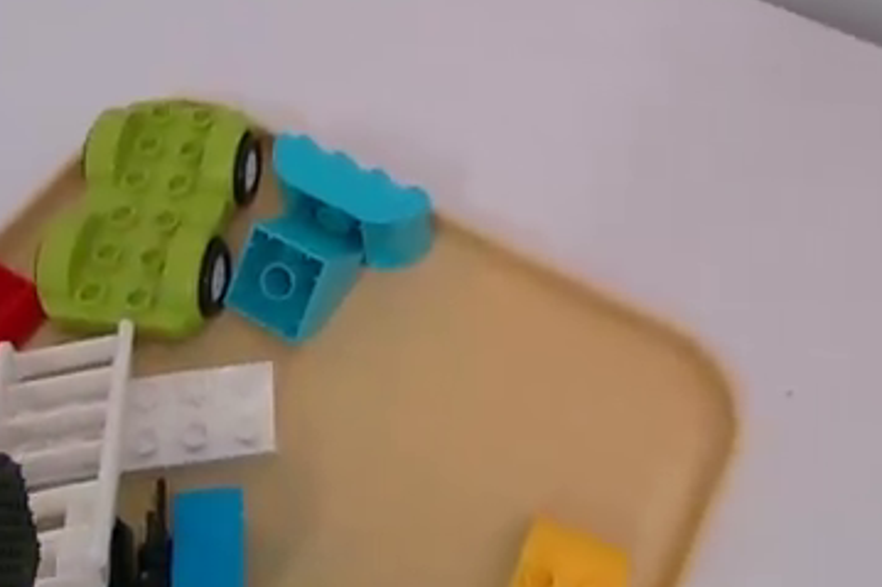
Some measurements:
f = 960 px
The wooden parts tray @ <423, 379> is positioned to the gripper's left.
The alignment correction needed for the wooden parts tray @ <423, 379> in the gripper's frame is 2.4 cm to the left and 14.7 cm down.
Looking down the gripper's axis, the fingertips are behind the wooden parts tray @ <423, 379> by 19.9 cm.
